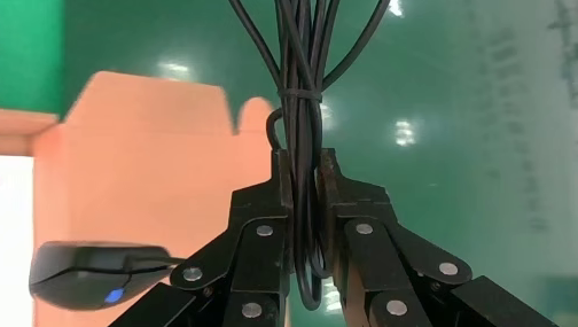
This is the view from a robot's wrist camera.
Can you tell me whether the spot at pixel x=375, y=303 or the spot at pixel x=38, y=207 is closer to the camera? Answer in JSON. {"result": "spot at pixel x=375, y=303"}
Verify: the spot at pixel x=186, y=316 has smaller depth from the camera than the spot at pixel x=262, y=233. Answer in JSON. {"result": true}
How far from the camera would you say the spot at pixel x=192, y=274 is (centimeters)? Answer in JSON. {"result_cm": 10.1}
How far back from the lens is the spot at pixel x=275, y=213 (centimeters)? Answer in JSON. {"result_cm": 12.5}
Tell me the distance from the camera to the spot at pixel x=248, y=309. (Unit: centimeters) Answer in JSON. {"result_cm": 9.1}
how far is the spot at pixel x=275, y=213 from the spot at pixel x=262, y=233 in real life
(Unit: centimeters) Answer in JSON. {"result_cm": 1.0}
